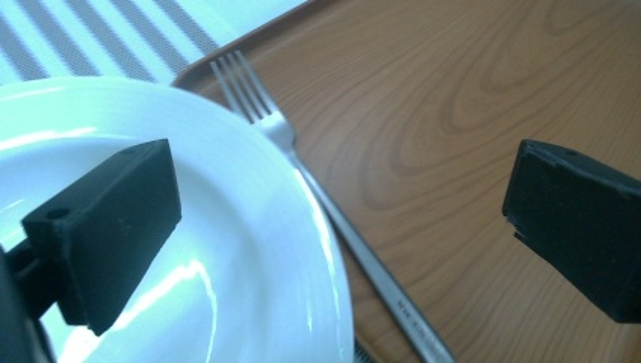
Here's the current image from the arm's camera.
1. How far is the surface at <226, 217> from me, looking through this camera in metres? Leave out the unit.
0.146
2. Where in the image do you see the tray, and how far from the camera (in metres)?
<454, 114>, 0.207 m
3. Which is closest to the camera between the surface at <269, 77> and the plate near <227, 250>?
plate near <227, 250>
4. nearer the camera? the surface at <256, 38> or the surface at <97, 141>
surface at <97, 141>
